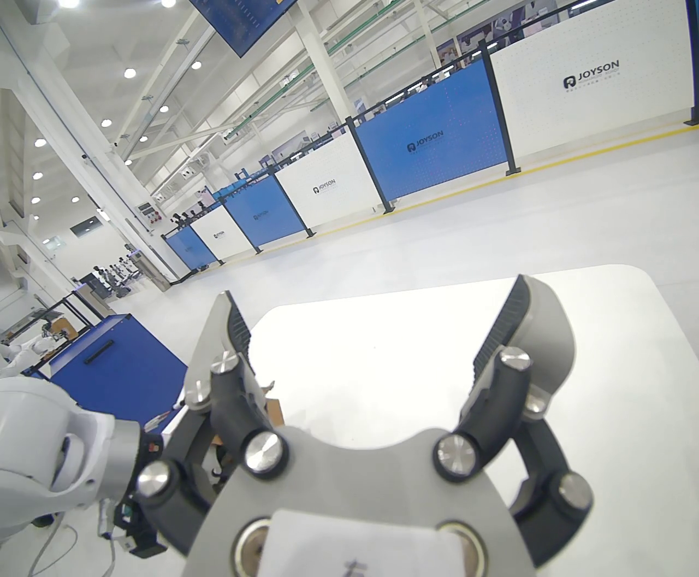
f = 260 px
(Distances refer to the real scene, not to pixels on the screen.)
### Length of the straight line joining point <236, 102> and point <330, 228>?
11.3 feet

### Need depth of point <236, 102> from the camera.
17.0 feet

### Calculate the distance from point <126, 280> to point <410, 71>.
22.0 feet

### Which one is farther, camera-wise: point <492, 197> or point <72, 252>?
point <72, 252>

